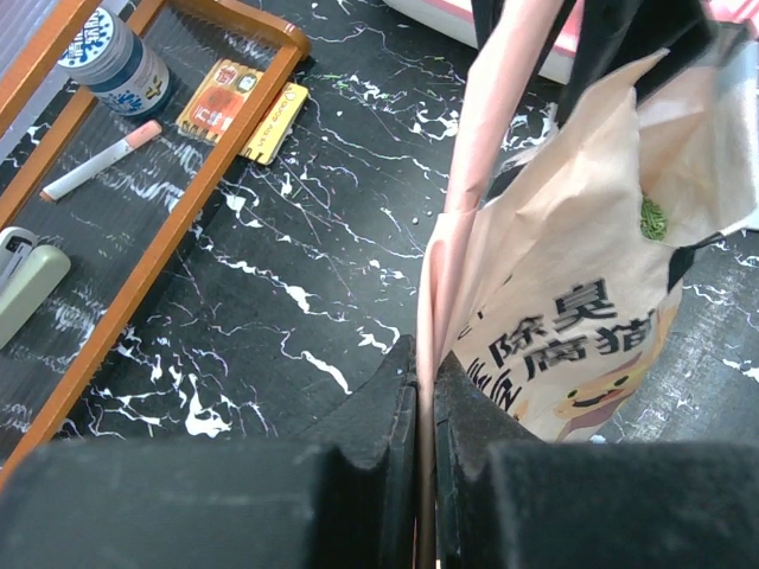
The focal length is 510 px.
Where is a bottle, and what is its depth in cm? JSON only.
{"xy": [108, 59], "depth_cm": 41.2}
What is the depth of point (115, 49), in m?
0.412
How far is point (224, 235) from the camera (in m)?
0.446
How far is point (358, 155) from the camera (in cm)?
44.4
